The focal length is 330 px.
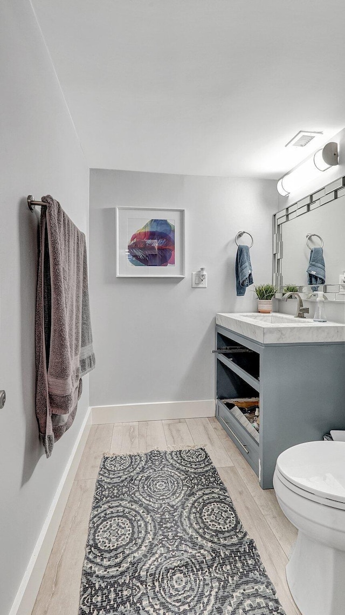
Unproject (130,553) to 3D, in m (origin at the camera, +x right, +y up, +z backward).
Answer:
(-0.18, -1.04, -1.41)

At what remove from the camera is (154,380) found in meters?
2.82

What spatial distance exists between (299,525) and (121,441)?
1.55 meters

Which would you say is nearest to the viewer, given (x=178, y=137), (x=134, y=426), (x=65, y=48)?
(x=65, y=48)

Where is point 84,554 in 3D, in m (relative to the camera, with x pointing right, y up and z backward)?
(-0.37, -1.04, -1.41)

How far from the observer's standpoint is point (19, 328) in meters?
1.06

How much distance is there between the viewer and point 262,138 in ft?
7.07

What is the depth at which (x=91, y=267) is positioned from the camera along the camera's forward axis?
2.71 metres

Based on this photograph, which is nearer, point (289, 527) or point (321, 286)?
point (289, 527)

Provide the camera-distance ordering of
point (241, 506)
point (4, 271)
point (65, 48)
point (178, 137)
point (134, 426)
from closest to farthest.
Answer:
point (4, 271) < point (65, 48) < point (241, 506) < point (178, 137) < point (134, 426)

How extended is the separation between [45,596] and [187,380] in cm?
181

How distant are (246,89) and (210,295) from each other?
1.55 metres

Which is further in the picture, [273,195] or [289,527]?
[273,195]

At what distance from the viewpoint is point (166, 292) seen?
2803 mm

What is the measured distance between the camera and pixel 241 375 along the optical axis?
221 cm

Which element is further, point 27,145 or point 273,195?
point 273,195

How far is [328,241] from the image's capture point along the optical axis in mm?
2186

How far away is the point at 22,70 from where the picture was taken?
42.7 inches

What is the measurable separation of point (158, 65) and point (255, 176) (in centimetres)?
154

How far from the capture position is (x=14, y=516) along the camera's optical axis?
1.01m

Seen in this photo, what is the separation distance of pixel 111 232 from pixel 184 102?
1.20 meters

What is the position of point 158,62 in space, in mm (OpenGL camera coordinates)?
(-60, 1074, -1464)

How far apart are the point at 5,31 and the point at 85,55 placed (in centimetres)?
57
